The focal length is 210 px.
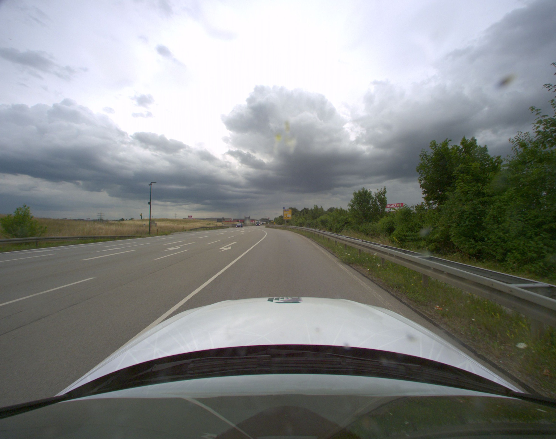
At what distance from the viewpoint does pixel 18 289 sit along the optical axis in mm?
4930

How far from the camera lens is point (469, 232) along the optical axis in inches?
321

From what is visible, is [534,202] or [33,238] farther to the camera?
[33,238]

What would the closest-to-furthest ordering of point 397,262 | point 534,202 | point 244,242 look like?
point 397,262
point 534,202
point 244,242

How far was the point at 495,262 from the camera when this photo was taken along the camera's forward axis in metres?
6.97

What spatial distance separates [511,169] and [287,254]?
9516 millimetres

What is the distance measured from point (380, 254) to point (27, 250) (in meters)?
20.8

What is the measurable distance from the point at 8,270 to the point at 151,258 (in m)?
4.30

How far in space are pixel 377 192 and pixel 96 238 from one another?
26.5 m

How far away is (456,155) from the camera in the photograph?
9954 mm

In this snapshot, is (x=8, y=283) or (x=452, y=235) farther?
(x=452, y=235)

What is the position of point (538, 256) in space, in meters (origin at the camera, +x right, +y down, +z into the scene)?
(7.39, 1.08, 6.00)

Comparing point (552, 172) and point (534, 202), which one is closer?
point (552, 172)

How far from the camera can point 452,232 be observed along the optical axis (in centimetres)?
860

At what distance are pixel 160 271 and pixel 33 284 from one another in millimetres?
2827

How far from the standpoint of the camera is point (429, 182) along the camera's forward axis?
11102 mm

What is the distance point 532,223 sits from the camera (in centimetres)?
618

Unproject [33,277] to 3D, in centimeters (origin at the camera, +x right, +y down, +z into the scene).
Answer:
(-732, 174, 615)

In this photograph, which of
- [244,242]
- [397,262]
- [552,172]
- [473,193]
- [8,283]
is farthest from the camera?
[244,242]

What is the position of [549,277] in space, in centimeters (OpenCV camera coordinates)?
(718, 158, 558)

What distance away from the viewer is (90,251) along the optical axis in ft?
39.6

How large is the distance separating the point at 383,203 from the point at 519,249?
48.0 ft

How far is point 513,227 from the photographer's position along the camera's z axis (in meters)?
6.46
